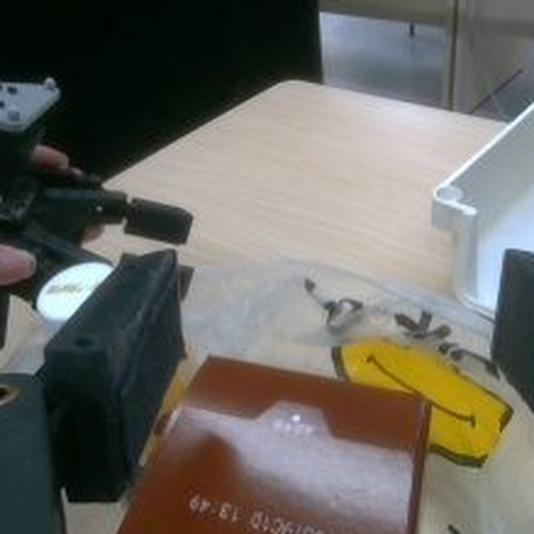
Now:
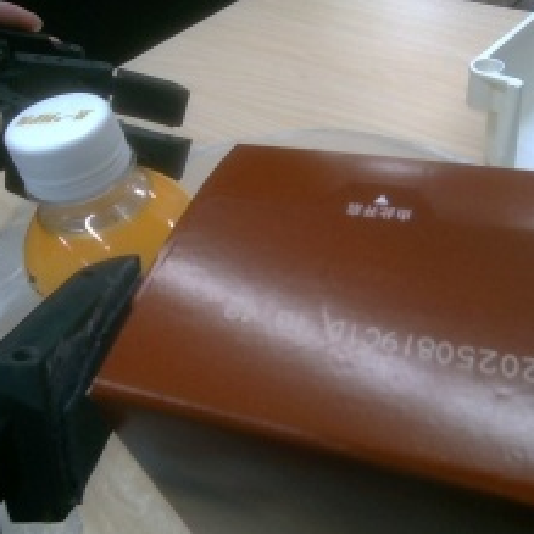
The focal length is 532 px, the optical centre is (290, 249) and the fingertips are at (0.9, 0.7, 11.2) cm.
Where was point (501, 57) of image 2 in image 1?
[460, 186]
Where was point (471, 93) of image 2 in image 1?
[435, 217]
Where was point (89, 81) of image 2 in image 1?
[106, 209]
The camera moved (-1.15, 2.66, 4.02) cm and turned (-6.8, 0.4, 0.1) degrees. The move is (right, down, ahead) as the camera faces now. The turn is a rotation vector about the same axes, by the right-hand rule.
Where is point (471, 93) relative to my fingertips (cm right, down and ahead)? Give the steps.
In image 1: (435, 217)
Lens distortion: small
Corrected for the turn = (435, 217) rotated by (6.8, -0.4, -0.1) degrees = (433, 153)
Shift in y = 153 − 93 = 60 px
Pixels from centre = 153 − 249 = -96 px
Depth = (focal length × move down − pixels from centre × move ahead) / shift = (532 × 2.66 − (-96) × 4.02) / 60 = (1415.12 − (-385.92)) / 60 = 1801.04 / 60 = 30.0 cm
Right of the camera = (x − centre x) × depth / focal length = (471 − 290) × 30.0 / 532 = 10.2 cm
Down from the camera = (y − centre y) × depth / focal length = (93 − 249) × 30.0 / 532 = -8.8 cm
From the fingertips = (right, down, depth) − fingertips = (10.2, -8.8, 30.0) − (0.9, 0.7, 11.2) = (9.3, -9.5, 18.8) cm
If I closed now, would that point be between the fingertips? no
